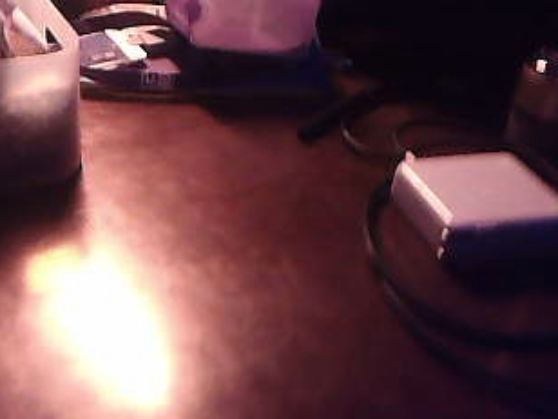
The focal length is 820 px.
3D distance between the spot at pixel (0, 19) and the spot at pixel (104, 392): 24 cm
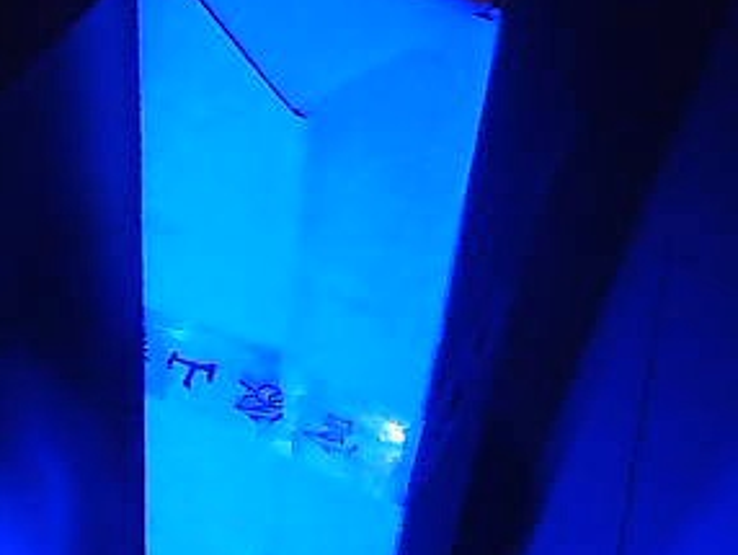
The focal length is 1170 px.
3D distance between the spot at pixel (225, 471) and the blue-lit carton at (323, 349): 9 cm
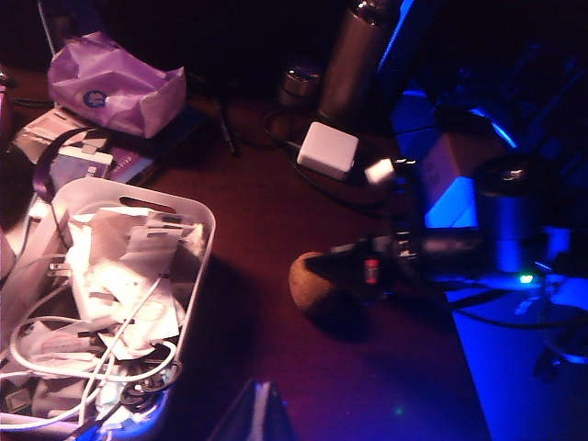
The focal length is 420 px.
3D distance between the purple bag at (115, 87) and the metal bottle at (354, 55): 32 cm
